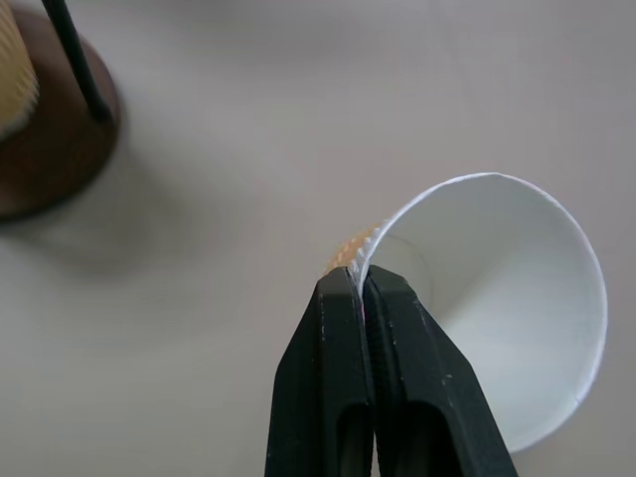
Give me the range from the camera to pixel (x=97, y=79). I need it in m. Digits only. 0.194
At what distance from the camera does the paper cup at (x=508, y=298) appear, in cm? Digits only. 12.8
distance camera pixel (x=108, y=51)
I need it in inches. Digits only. 8.0
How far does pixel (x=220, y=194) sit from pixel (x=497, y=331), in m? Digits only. 0.143
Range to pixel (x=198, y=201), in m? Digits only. 0.200
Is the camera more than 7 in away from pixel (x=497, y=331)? No
